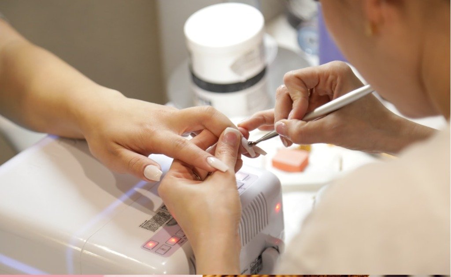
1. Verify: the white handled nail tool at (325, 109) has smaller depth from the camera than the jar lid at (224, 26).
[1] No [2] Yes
2
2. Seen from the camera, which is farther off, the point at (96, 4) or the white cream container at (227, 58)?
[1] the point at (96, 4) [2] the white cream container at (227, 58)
1
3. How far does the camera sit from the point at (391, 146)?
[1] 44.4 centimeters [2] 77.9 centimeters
2
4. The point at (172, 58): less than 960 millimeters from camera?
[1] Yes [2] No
2
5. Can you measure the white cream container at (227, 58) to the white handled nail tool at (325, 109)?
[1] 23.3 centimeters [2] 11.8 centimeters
1
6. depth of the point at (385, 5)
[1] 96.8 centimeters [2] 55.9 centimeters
2
